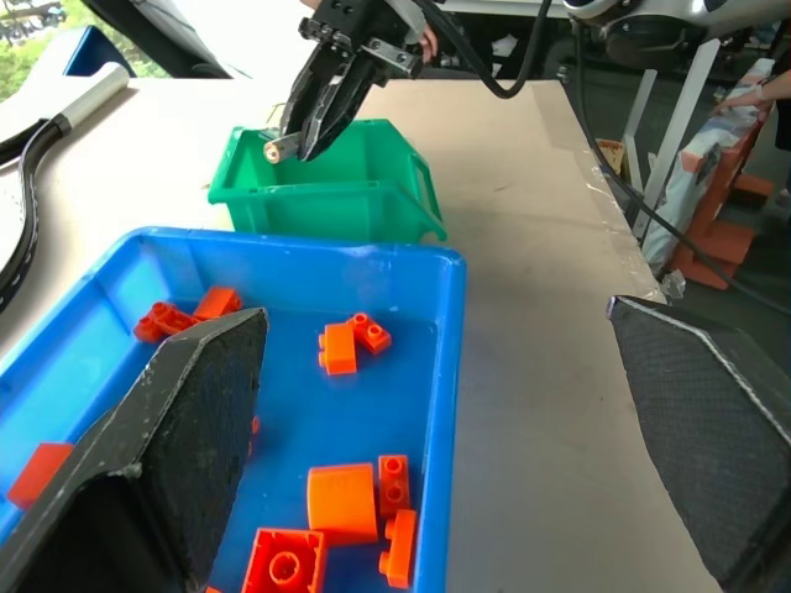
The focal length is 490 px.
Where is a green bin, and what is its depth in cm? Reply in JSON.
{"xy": [326, 198], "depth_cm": 33.0}
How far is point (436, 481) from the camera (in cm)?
19.6
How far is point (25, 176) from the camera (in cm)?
46.0
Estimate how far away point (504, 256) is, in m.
0.390
